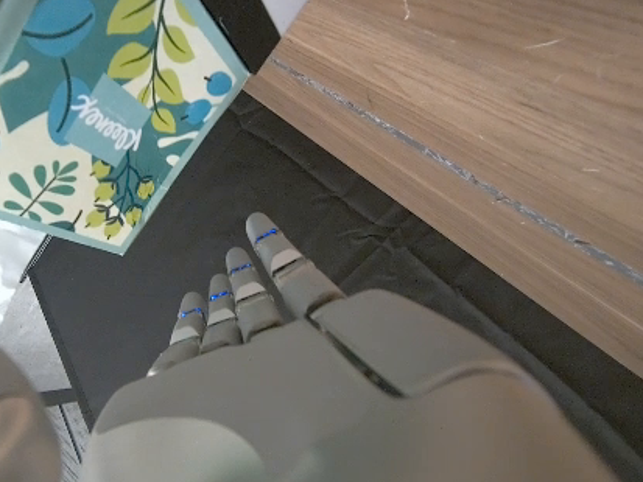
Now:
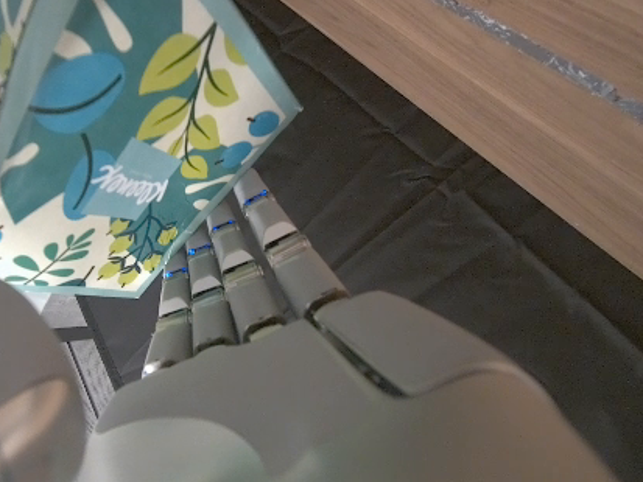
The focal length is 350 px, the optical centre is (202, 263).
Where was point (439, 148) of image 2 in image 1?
[380, 209]
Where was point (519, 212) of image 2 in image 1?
[453, 264]
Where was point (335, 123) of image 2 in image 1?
[290, 189]
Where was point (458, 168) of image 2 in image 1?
[398, 227]
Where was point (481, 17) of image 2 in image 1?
[372, 116]
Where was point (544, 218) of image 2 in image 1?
[475, 269]
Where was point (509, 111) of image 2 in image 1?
[418, 183]
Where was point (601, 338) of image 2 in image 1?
[539, 380]
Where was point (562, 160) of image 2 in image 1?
[467, 223]
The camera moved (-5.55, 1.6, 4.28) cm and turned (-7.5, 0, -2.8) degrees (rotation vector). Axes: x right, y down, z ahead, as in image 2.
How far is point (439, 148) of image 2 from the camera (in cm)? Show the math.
Same point in image 1: (380, 209)
Lens distortion: small, but non-square pixels can throw off triangulation
Depth: about 53.8 cm
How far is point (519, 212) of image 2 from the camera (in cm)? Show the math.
Same point in image 1: (453, 264)
Lens distortion: small
Corrected for the turn = (453, 264) rotated by (7.5, 0, 2.8) degrees = (455, 230)
Disparity in x = 455 - 519 = -64 px
Pixels from centre = 455 - 202 = 253 px
Depth = (focal length * move right - pixels from centre * move ahead) / disparity = (350 * (-5.55) - 253 * 4.28) / (-64) = (-1942.5 - 1082.84) / (-64) = -3025.34 / (-64) = 47.3 cm
